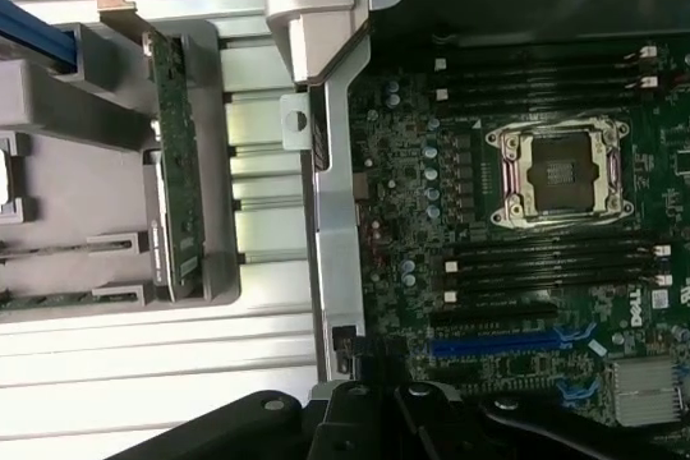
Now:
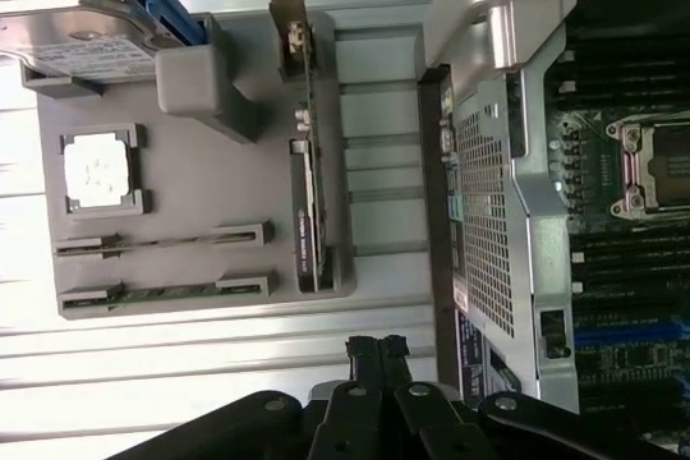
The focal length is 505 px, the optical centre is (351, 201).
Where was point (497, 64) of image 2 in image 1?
[296, 77]
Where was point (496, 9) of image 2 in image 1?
[293, 23]
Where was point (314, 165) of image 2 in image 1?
[167, 175]
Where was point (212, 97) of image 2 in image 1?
[26, 112]
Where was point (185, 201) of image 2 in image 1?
[68, 209]
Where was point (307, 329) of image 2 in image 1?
[191, 336]
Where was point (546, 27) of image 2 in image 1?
[337, 41]
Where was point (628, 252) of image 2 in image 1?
[508, 261]
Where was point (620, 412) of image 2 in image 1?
hidden
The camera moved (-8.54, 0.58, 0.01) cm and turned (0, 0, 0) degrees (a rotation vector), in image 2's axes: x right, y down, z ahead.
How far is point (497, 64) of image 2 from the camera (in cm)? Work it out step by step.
Match in image 1: (296, 77)
Lens distortion: small
Corrected for the turn = (296, 77) rotated by (0, 0, 0) degrees = (296, 77)
Parallax in x = 296 − 497 = -201 px
Pixels from centre = 296 − 351 = -55 px
Depth = (focal length × move right − pixels from centre × move ahead) ÷ parallax = (505 × (-8.54) − (-55) × 0.01) ÷ (-201) = (-4312.7 − (-0.55)) ÷ (-201) = -4312.15 ÷ (-201) = 21.5 cm
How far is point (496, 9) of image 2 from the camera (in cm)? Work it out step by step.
Match in image 1: (293, 23)
Lens distortion: small
Corrected for the turn = (293, 23) rotated by (0, 0, 0) degrees = (293, 23)
Parallax in x = 293 − 496 = -203 px
Pixels from centre = 293 − 351 = -58 px
Depth = (focal length × move right − pixels from centre × move ahead) ÷ parallax = (505 × (-8.54) − (-58) × 0.01) ÷ (-203) = (-4312.7 − (-0.58)) ÷ (-203) = -4312.12 ÷ (-203) = 21.2 cm
